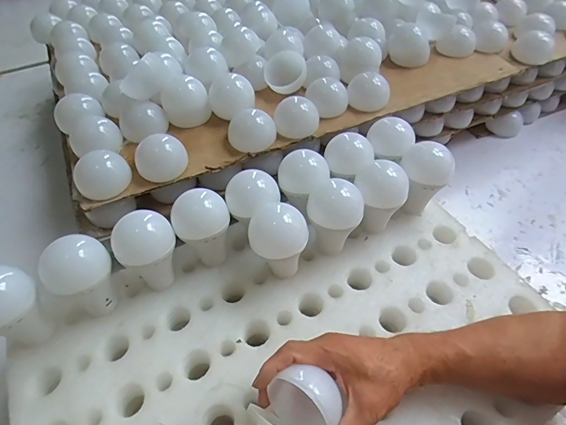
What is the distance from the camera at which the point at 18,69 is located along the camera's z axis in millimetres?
957

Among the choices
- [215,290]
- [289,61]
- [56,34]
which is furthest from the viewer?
[56,34]

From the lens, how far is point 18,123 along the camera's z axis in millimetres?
802

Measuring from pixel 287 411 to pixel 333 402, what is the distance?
0.050m

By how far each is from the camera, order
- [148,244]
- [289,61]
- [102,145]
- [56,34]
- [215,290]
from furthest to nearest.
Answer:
[56,34] → [289,61] → [102,145] → [215,290] → [148,244]

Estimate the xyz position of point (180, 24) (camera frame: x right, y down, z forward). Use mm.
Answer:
(-187, -343, 703)

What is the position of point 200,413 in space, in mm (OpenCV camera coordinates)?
(-79, 193, 370)

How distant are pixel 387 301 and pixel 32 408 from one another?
0.384m

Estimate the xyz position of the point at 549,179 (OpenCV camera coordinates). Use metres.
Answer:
(0.475, -0.059, 0.686)

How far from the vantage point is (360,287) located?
0.464 m

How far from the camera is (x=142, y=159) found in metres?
0.494

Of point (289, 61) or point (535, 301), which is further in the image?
point (289, 61)

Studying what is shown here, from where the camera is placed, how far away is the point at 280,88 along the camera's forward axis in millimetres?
603

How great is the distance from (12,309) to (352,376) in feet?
1.080

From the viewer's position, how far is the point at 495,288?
1.505ft

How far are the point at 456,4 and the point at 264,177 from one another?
0.565 metres

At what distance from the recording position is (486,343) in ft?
1.150

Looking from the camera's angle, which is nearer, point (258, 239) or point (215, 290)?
point (258, 239)

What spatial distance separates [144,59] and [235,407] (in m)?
0.445

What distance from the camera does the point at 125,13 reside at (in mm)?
766

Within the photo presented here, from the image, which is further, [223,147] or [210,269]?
[223,147]

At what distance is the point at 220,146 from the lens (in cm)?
53.4

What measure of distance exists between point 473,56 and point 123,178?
627 mm
